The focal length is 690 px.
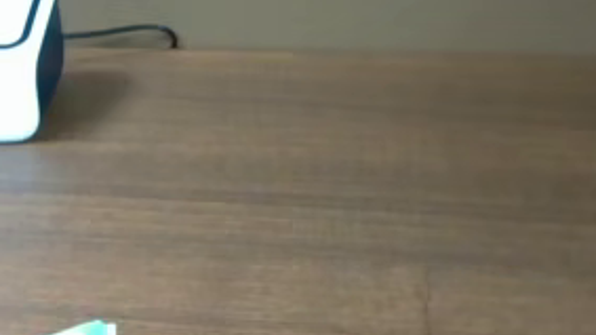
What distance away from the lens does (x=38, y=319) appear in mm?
344

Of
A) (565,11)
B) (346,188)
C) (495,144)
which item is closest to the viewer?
(346,188)

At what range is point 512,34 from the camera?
61.4cm

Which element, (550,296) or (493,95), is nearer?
(550,296)

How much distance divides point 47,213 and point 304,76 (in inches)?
9.85

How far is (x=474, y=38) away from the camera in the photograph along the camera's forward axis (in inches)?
24.28

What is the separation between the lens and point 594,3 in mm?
595

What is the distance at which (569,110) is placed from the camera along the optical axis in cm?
53.3

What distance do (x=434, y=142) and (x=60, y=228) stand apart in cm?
25.8

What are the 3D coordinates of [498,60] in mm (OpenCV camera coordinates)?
(180, -97, 613)

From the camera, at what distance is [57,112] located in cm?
52.1

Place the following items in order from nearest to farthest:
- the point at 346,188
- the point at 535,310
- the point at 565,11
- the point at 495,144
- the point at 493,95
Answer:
the point at 535,310
the point at 346,188
the point at 495,144
the point at 493,95
the point at 565,11

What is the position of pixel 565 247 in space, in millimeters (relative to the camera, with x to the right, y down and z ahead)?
(151, 44, 394)

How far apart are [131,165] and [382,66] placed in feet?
0.807

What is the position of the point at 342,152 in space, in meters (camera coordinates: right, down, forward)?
(0.031, -0.011, 0.478)

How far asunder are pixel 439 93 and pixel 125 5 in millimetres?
290

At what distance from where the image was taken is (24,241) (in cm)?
39.4

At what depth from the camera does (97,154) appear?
1.548ft

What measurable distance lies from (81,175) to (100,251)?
3.31 inches

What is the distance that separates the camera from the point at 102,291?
360mm

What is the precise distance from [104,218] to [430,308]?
196 mm

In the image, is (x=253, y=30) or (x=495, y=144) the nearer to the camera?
(x=495, y=144)

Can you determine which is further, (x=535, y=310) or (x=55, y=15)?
(x=55, y=15)
